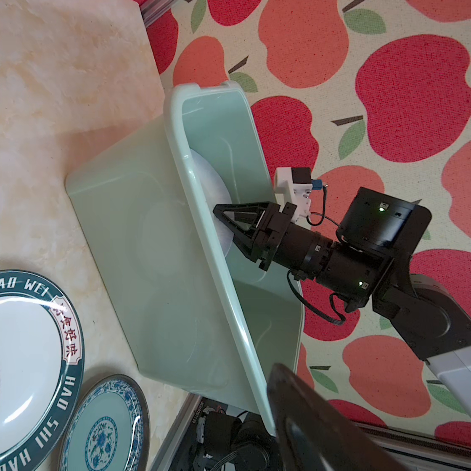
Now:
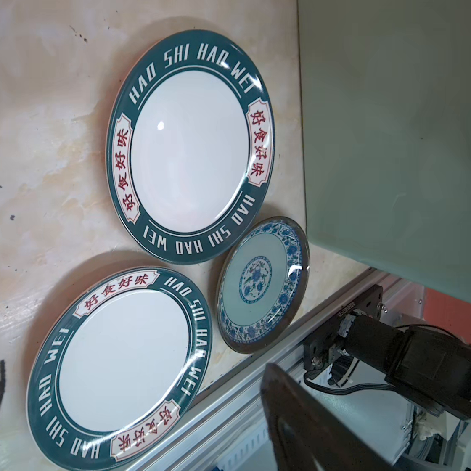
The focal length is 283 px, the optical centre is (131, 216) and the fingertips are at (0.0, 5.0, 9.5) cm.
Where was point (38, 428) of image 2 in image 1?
out of view
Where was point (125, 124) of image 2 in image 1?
out of view
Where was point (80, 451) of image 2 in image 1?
out of view
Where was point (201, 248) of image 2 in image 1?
[29, 457]
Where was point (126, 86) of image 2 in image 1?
out of view
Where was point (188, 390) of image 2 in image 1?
out of view
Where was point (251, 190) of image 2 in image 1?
[70, 370]
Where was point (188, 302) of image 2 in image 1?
out of view
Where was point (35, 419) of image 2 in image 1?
out of view
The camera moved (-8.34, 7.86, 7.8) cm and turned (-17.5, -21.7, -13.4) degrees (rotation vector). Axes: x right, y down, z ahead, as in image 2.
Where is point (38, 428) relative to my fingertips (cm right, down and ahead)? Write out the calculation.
In image 1: out of view, so can't triangulate
Depth ≈ 22.3 cm
Right of the camera ≈ -7.4 cm
Down from the camera ≈ 15.7 cm
From the fingertips = (right, down, depth) − fingertips = (-7.4, 15.7, 22.3) − (0.0, 5.0, 9.5) = (-7.4, 10.7, 12.8) cm
If I closed now, would that point be between the fingertips? no
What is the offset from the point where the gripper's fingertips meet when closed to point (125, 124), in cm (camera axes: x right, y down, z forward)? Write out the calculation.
In image 1: out of view, so can't triangulate
Depth ≈ 21.2 cm
Right of the camera ≈ -0.4 cm
Down from the camera ≈ -6.4 cm
From the fingertips = (right, down, depth) − fingertips = (-0.4, -6.4, 21.2) − (0.0, 5.0, 9.5) = (-0.4, -11.4, 11.7) cm
If I closed now, would that point be between the fingertips? no
